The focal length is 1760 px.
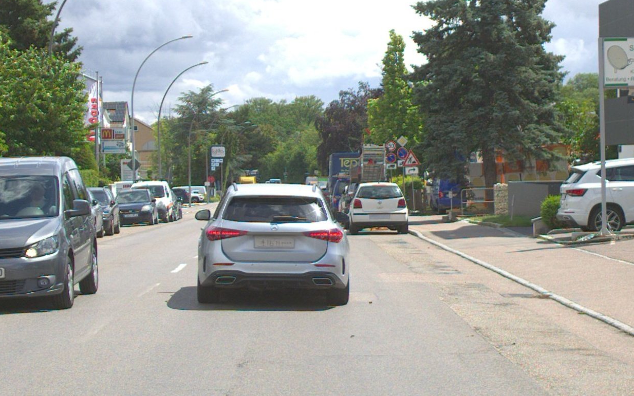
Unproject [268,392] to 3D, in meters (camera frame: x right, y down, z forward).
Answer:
(-0.35, 1.38, 12.55)

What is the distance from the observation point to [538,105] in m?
63.8

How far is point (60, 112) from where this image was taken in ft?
213

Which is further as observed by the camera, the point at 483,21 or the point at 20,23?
the point at 20,23

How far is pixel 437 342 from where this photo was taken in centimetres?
1668

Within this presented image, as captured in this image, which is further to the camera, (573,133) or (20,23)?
(20,23)

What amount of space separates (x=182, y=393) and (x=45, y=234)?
26.9ft

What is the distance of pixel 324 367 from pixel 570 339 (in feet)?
11.5

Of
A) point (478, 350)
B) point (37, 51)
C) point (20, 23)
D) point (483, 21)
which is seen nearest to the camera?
point (478, 350)

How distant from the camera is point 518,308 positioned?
68.0 feet

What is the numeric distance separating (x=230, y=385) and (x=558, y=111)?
170 feet

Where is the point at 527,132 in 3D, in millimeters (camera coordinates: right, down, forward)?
(7596, -2331, 63526)

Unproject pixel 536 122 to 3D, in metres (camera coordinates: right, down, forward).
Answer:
(8.09, -2.76, 64.93)

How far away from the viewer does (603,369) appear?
14142 millimetres

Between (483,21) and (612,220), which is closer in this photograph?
(612,220)

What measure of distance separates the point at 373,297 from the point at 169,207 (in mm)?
46685

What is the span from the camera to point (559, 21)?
6369 cm

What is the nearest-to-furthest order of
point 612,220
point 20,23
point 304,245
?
point 304,245 < point 612,220 < point 20,23

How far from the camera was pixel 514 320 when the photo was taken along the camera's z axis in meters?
19.1

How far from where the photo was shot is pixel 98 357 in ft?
48.5

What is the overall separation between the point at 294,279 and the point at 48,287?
9.30 ft

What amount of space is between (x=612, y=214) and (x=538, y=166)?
98.7 ft

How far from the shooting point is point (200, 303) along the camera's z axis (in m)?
21.1
